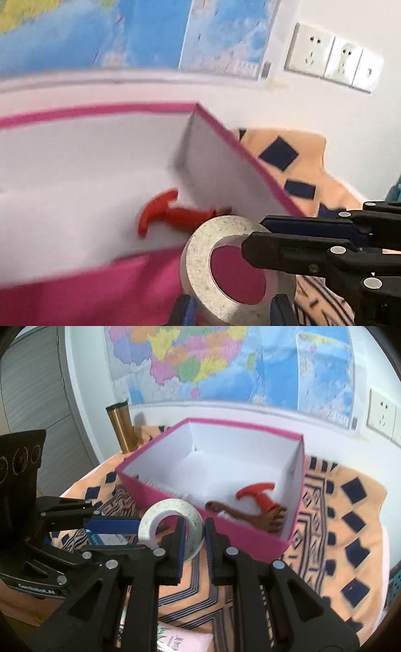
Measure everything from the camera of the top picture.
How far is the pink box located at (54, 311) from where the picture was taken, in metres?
0.144 metres
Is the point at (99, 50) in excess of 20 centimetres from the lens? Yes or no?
yes
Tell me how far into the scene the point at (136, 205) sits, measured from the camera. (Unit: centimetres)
35.0 centimetres
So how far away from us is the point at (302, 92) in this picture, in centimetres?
49.1 centimetres
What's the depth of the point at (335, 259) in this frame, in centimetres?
9.8 centimetres
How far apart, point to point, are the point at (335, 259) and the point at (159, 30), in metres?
0.354 metres
